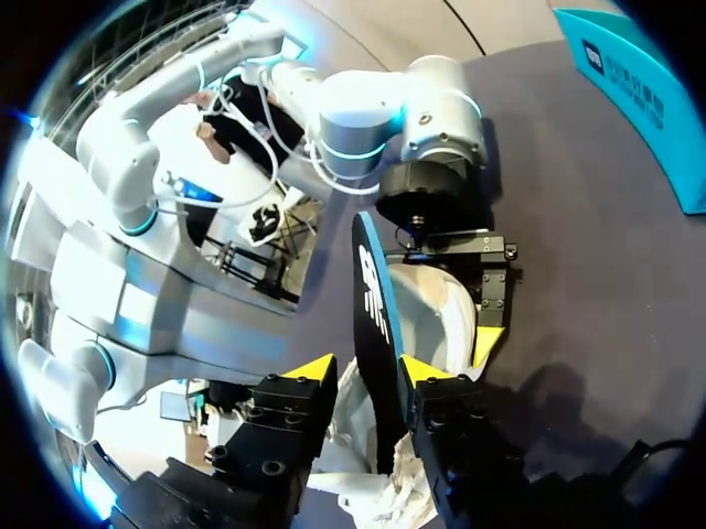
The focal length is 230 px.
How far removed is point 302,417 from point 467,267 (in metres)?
0.175

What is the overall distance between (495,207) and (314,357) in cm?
34.3

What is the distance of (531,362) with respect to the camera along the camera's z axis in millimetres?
158

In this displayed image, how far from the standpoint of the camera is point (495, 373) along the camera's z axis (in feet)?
0.581

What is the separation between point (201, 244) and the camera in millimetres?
2029

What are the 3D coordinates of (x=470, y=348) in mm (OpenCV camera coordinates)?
(72, 55, 147)

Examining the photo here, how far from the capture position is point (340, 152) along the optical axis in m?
0.294

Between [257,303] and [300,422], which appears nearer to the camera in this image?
[300,422]

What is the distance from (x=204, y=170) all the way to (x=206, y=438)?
9.694ft

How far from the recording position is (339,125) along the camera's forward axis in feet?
0.775

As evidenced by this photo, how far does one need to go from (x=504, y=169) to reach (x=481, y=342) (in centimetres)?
22.7

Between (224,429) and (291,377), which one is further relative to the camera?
(224,429)

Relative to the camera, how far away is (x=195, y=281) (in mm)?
543

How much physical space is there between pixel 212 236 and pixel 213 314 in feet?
7.273

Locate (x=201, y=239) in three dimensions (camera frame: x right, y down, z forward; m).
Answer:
(-1.795, -0.339, 2.017)

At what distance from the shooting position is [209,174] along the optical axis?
2.102 metres

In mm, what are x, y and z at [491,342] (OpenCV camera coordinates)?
(95, 55, 155)

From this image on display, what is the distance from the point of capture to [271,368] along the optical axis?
680 mm

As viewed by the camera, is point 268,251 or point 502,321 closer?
point 502,321

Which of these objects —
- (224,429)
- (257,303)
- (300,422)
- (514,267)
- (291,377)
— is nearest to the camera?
(300,422)

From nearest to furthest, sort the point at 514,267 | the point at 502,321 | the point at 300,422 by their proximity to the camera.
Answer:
the point at 300,422, the point at 502,321, the point at 514,267

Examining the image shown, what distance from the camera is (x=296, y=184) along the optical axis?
1.270 meters

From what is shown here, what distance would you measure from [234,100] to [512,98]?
1.295 metres
